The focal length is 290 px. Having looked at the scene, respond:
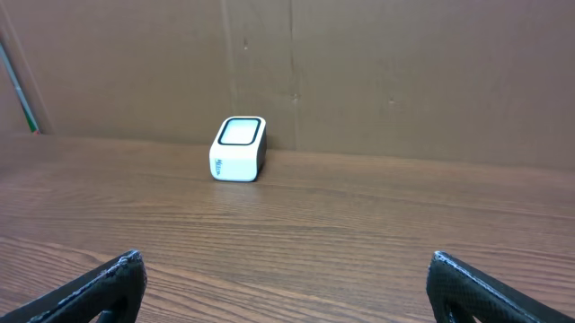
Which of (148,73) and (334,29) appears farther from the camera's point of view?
(148,73)

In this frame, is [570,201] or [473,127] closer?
[570,201]

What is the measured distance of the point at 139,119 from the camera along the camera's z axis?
0.761 m

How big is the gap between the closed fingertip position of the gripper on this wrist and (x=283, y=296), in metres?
0.237

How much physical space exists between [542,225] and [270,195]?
0.385 metres

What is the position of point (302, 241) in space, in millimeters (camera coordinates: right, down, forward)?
(23, 107, 381)

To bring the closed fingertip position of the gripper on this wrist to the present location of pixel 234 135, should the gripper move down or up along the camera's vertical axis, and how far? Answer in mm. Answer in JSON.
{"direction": "up", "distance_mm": 83}

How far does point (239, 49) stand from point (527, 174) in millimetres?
593

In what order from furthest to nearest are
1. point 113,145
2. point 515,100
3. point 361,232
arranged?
point 113,145 > point 515,100 > point 361,232

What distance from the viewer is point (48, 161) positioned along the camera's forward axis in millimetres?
670

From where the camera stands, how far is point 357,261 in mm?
346

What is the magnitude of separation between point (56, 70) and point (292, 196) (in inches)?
29.90

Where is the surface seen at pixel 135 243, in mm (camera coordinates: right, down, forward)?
(-203, 113, 392)

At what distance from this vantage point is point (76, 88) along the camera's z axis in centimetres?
78.5

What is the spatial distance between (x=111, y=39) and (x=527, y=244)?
878 millimetres

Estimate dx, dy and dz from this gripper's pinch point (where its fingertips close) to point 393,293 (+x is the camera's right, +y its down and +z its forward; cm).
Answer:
(11.4, 10.4, 20.7)

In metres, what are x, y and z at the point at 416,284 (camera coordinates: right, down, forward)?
(0.141, 0.134, 0.311)

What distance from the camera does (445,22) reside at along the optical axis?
18.99 inches

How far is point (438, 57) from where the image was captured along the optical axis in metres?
0.506

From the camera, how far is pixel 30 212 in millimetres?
473

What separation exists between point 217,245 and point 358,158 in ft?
1.143

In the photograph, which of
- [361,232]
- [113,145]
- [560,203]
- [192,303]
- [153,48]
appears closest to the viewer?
[192,303]

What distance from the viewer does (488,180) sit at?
0.501 m

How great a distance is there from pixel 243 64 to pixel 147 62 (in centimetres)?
24.8

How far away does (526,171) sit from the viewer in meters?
0.520

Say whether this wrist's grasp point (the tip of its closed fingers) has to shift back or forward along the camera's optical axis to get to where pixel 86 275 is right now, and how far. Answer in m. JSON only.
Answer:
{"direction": "back", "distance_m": 0.022}
